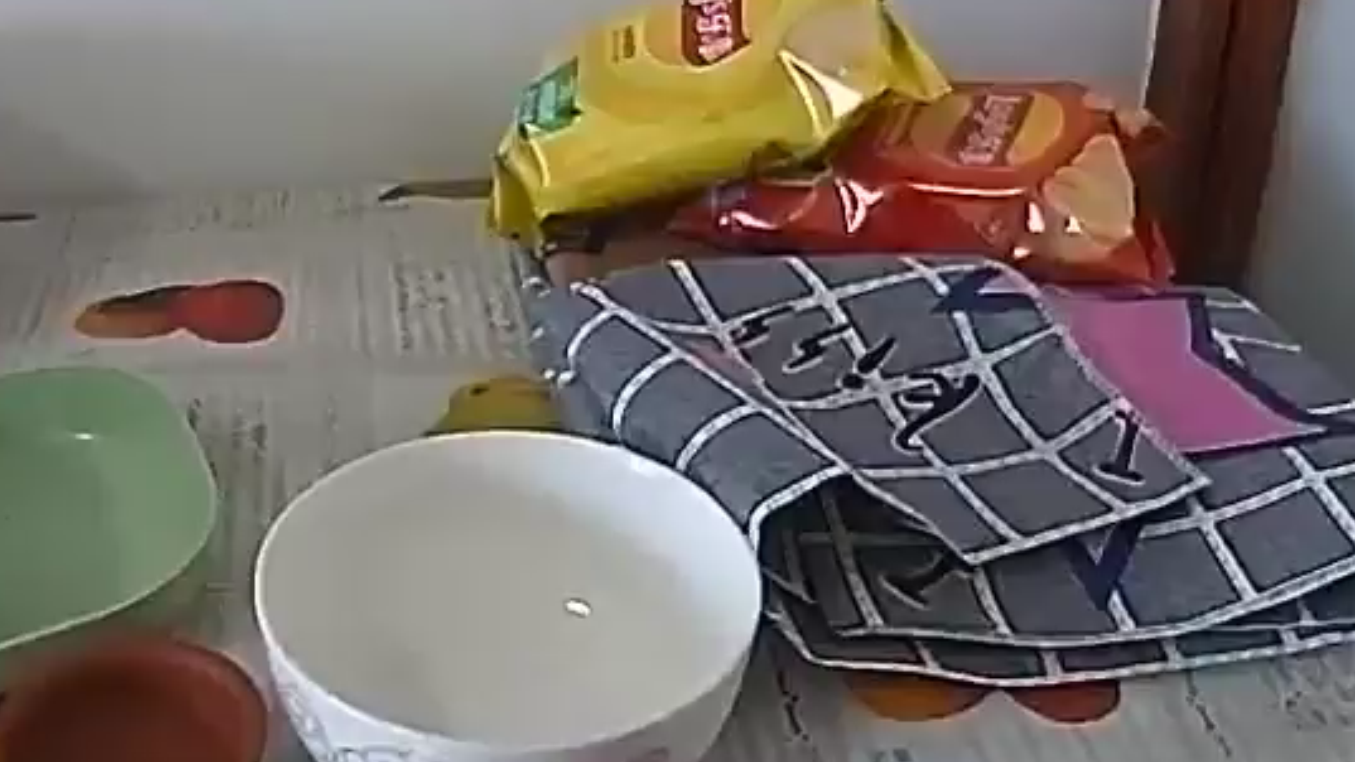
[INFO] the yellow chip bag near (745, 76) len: 171 mm.
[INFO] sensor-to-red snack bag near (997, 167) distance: 583 mm.
